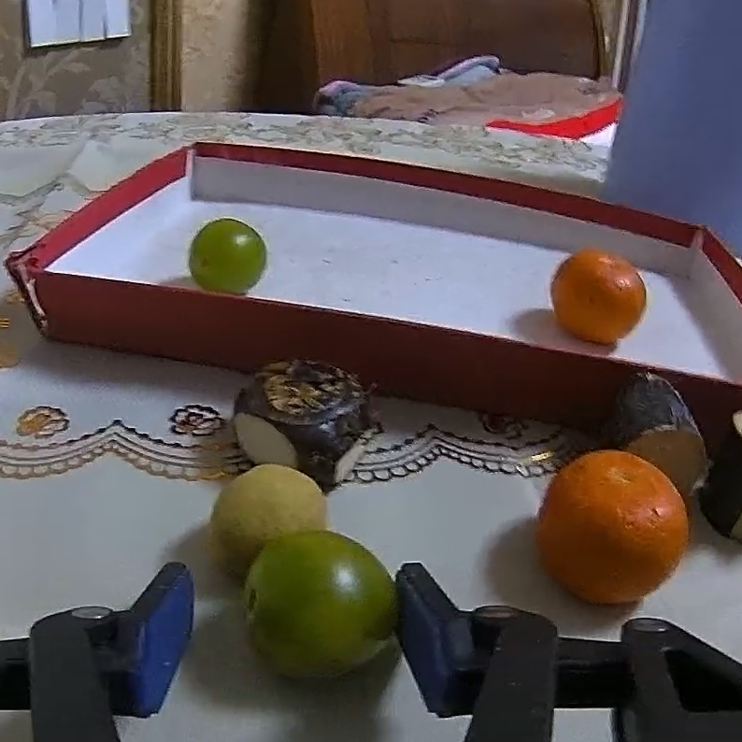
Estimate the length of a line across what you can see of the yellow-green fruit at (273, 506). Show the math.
Actual size ≈ 3.0 cm
Edge pixels: (212, 544), (314, 482)
Size in the image = √((314 - 212)² + (544 - 482)²) = 119 px
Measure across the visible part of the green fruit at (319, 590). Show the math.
Actual size ≈ 3.0 cm
Edge pixels: (314, 530), (327, 676)
Size in the image = √((327 - 314)² + (676 - 530)²) = 147 px
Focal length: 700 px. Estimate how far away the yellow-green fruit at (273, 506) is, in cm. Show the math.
Depth = focal length · actual size / size in the image = 700 · 3.0 / 119 = 17.6 cm
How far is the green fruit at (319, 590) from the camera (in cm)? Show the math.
Depth = focal length · actual size / size in the image = 700 · 3.0 / 147 = 14.3 cm
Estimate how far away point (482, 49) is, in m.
1.595
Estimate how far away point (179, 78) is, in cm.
104.3
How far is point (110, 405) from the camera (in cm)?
23.6
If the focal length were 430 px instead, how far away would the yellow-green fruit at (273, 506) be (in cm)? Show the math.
Depth = focal length · actual size / size in the image = 430 · 3.0 / 119 = 10.8 cm
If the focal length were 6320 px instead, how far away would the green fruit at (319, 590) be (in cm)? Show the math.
Depth = focal length · actual size / size in the image = 6320 · 3.0 / 147 = 129.0 cm
